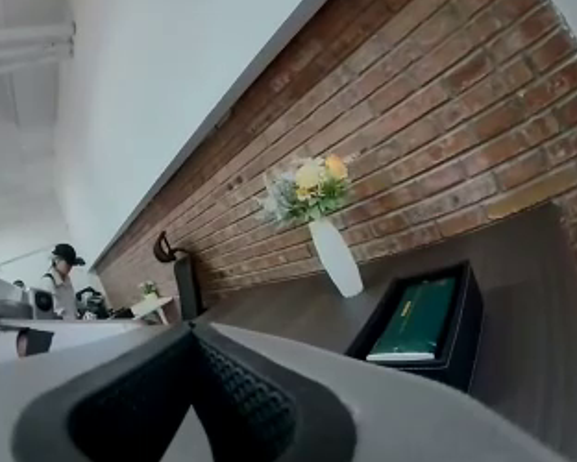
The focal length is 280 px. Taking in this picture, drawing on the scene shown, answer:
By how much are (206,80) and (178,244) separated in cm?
108.1

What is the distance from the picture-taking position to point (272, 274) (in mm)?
1177

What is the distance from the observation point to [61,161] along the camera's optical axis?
104.56 inches

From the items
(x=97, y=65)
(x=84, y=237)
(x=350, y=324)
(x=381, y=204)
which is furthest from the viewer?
(x=84, y=237)

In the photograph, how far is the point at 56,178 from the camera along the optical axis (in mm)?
3223

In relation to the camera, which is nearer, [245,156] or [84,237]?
[245,156]

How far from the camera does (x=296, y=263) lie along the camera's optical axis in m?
1.075

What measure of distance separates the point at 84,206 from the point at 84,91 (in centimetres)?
149.8

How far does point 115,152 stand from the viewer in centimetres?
144.0

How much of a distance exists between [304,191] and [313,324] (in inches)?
12.28

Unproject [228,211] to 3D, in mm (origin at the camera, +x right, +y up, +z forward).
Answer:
(-255, 82, 1196)

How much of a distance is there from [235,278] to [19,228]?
14.095ft

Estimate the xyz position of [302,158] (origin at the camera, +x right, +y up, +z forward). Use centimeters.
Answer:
(4.9, 22.6, 88.0)

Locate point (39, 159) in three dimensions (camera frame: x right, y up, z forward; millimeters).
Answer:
(-3225, 886, 2643)

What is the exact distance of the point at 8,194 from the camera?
285.3cm

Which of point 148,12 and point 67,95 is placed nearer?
point 148,12

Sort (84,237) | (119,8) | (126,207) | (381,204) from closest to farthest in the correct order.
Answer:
(381,204) → (119,8) → (126,207) → (84,237)

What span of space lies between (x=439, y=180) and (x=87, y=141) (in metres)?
2.225

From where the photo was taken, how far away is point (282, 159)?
0.925m

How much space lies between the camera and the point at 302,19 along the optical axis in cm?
60.5

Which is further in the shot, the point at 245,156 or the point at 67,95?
the point at 67,95

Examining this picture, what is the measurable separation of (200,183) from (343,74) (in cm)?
80.9

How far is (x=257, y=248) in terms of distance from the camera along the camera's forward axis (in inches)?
46.08
